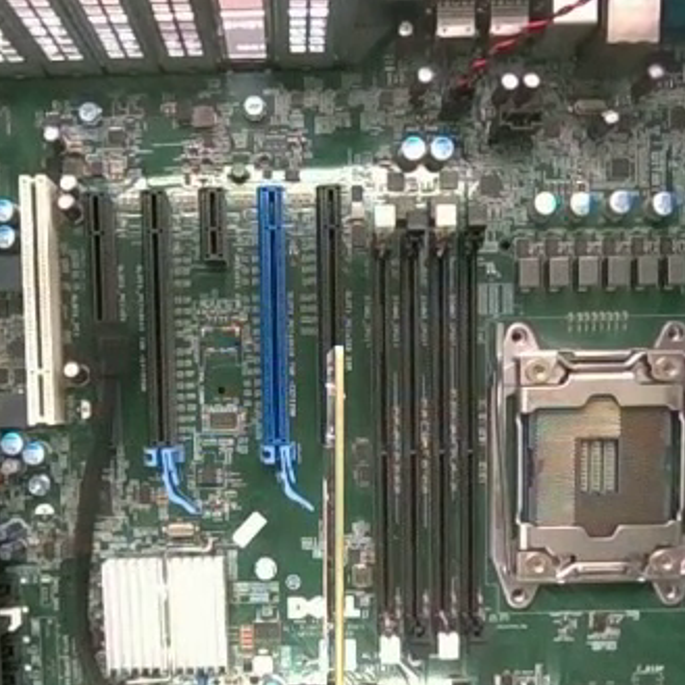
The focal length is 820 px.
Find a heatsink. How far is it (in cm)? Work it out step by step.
Location: (167, 604)
Endpoints: (104, 617), (224, 613)
Size in pixels = √((224 − 104)² + (617 − 613)²) = 120 px
Physical size ≈ 4.4 cm
Depth = focal length × physical size / size in pixels = 820 × 4.4 / 120 = 30.1 cm
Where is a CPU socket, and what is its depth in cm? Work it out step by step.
Location: (592, 427)
Endpoints: (595, 351), (598, 582)
Size in pixels = √((598 − 595)² + (582 − 351)²) = 231 px
Physical size ≈ 8.3 cm
Depth = focal length × physical size / size in pixels = 820 × 8.3 / 231 = 29.5 cm
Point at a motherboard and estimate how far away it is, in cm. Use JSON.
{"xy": [561, 267], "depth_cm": 28.9}
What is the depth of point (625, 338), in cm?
29.4
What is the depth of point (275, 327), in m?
0.292
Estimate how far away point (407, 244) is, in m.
0.288
